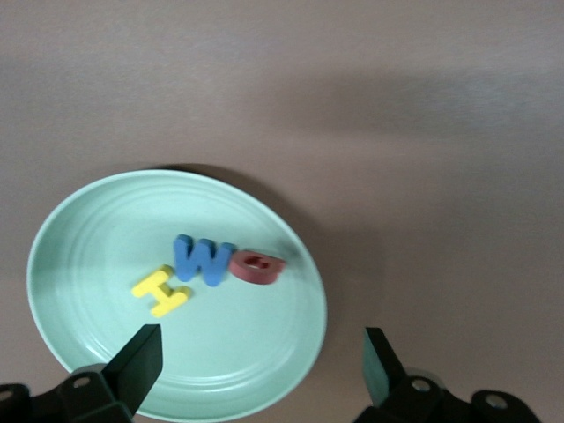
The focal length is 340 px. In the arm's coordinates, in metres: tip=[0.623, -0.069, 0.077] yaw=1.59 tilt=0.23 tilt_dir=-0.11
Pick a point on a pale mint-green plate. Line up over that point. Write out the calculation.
Pale mint-green plate: at (97, 238)
Where the gripper would land: (270, 288)
Offset right in the image ~ -0.122 m
Offset up in the image ~ 0.024 m
Image right, in the arm's axes = (cos(yaw), sin(yaw)) = (cos(1.59), sin(1.59)) = (-0.019, 1.000)
Image up, in the arm's axes = (-sin(yaw), cos(yaw)) = (-1.000, -0.019)
Move = offset right * image right + offset up * image up = -0.122 * (-0.019, 1.000) + 0.024 * (-1.000, -0.019) = (-0.022, -0.122) m
Target = tip + move = (0.623, -0.069) + (-0.022, -0.122) = (0.601, -0.191) m
Length of the move = sqrt((-0.022)**2 + (-0.122)**2) = 0.124 m
Lined up already (within 0.02 m)? 0.124 >= 0.02, so no
